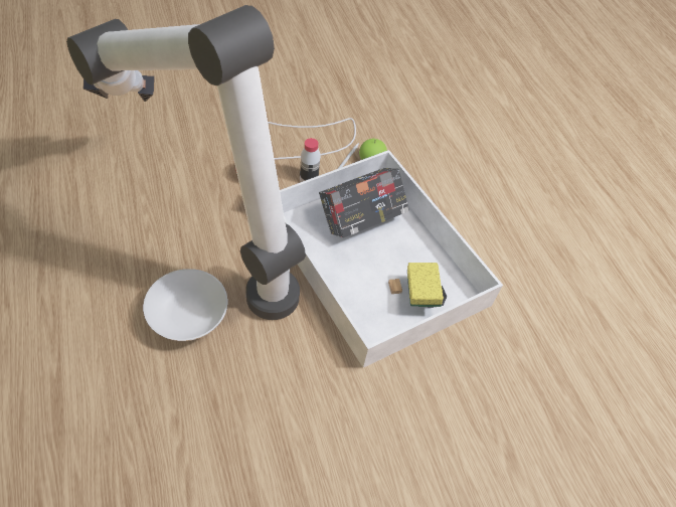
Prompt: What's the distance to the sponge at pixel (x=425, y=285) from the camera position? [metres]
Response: 1.21

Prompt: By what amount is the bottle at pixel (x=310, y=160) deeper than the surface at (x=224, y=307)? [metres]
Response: 0.18

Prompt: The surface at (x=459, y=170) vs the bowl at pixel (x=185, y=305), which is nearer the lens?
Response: bowl at pixel (x=185, y=305)

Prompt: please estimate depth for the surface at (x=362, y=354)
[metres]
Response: 1.14

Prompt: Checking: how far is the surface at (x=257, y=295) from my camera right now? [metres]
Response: 1.19

